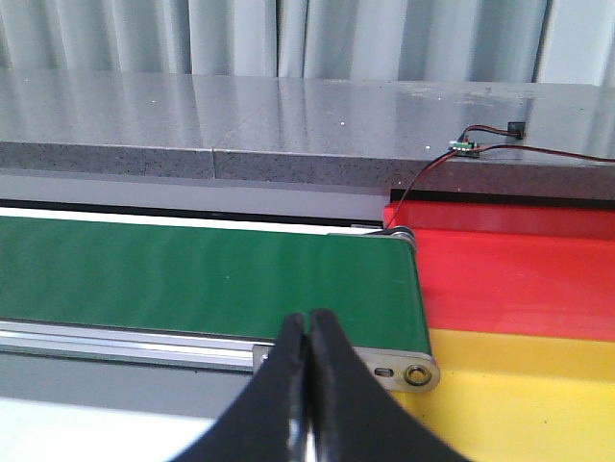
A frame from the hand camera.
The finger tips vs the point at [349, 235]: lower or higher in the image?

lower

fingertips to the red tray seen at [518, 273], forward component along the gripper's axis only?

roughly 34.9 cm

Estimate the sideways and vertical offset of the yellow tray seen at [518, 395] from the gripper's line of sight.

right by 15.1 cm / down by 17.0 cm

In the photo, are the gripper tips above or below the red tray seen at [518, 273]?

below

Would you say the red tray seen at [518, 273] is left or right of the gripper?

right

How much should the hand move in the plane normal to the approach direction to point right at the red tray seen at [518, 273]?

right by 21.7 cm / down by 15.6 cm

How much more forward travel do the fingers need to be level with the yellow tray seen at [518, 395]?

roughly 18.3 cm

